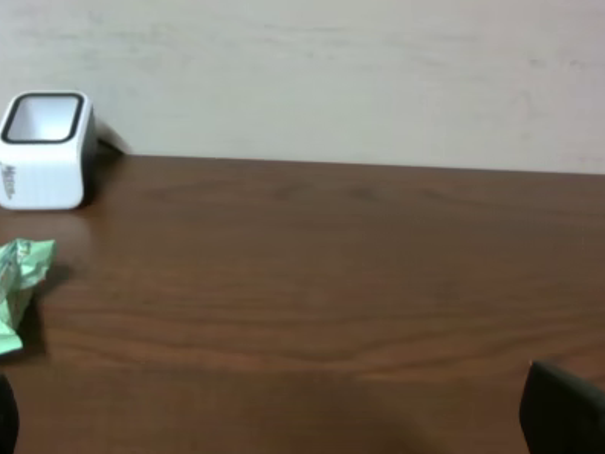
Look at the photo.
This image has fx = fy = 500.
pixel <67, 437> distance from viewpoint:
10.3 inches.
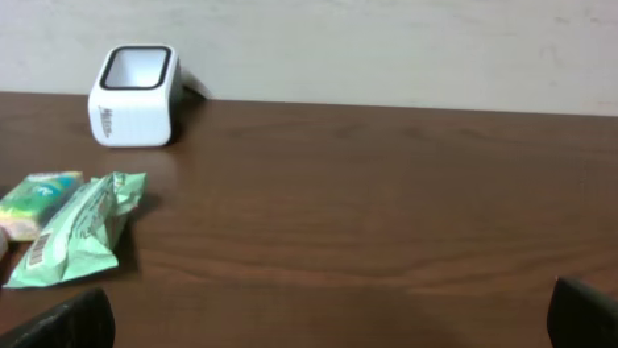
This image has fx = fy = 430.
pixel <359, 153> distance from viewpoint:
19.3 inches.
